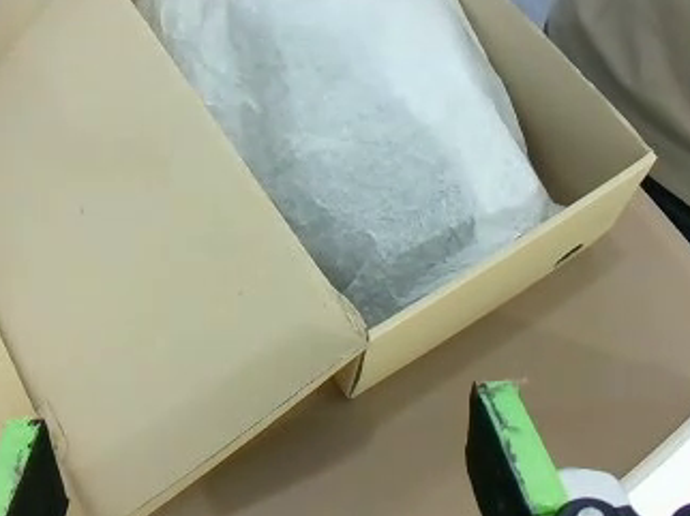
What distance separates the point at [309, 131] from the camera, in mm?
465 mm

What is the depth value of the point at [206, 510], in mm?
448 mm

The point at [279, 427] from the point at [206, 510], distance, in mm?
68 mm

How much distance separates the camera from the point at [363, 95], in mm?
482 mm

